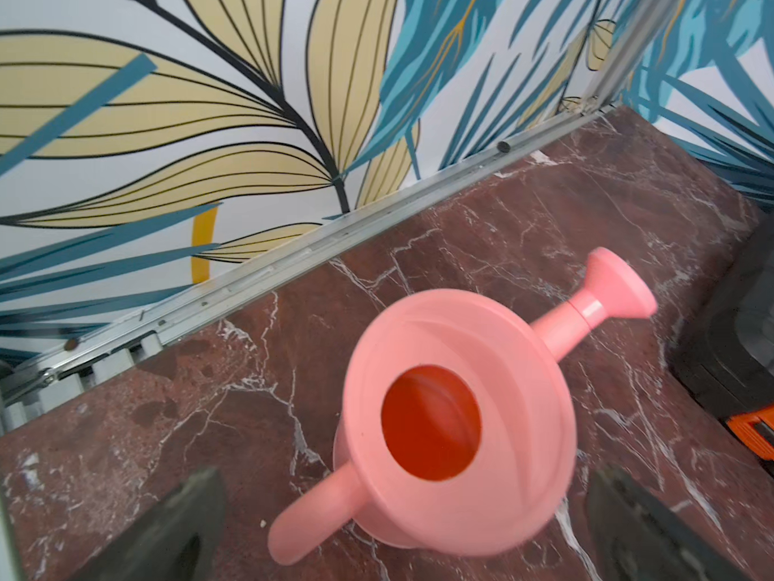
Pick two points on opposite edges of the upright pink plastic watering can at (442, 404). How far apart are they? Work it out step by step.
Real size ≈ 9.5 cm
Edge pixels: (350, 360), (573, 469)
Size in the image = sqrt((573 - 350)^2 + (469 - 360)^2) = 248 px
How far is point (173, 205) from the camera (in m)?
0.26
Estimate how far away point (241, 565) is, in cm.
20.4
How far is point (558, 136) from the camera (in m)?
0.47
